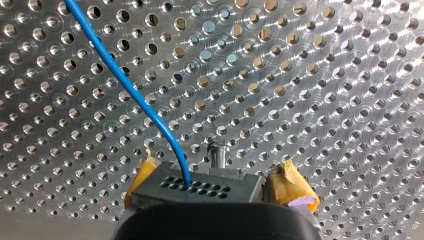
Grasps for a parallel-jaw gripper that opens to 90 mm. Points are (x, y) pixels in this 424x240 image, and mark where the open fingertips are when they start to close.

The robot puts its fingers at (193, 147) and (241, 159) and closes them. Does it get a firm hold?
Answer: Yes

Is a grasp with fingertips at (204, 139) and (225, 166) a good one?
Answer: Yes

